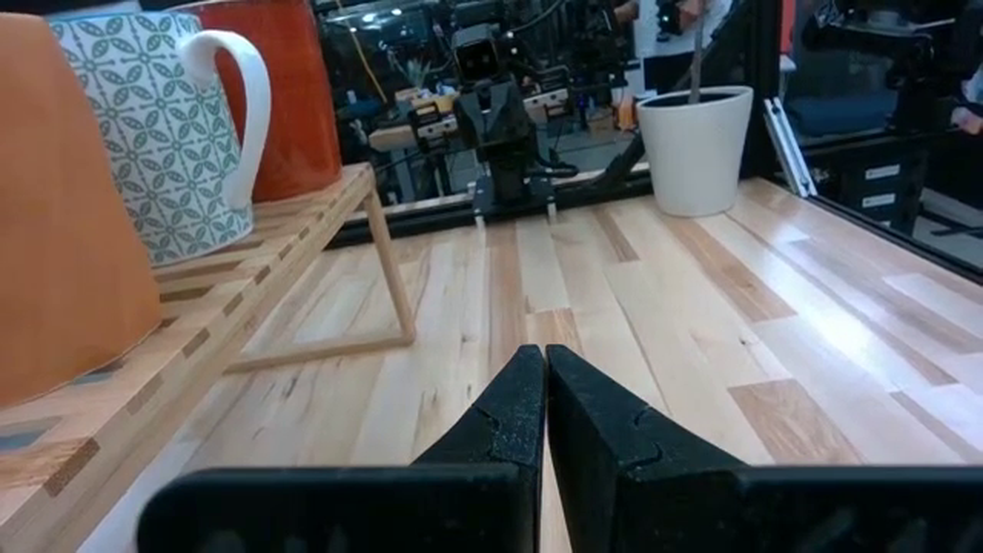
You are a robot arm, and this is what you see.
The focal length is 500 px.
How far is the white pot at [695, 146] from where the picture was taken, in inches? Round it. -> About 25 in
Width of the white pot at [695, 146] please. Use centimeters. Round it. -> About 12 cm
